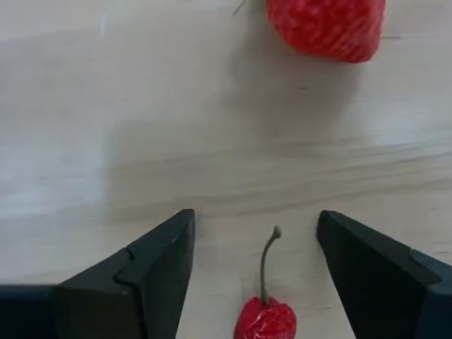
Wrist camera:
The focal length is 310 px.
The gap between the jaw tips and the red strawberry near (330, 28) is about 7 cm.
